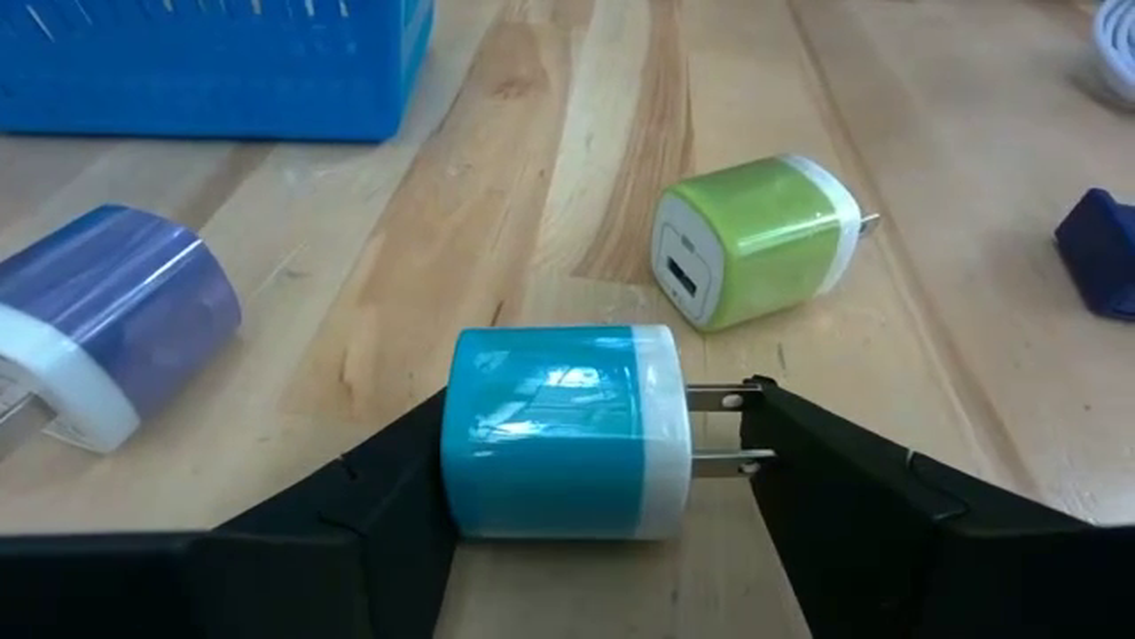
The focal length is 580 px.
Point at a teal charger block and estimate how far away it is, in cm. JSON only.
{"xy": [564, 428], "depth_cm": 8.0}
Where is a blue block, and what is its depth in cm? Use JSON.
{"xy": [1096, 228], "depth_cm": 14.7}
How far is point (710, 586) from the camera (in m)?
0.094
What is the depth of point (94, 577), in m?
0.034
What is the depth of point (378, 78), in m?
0.161
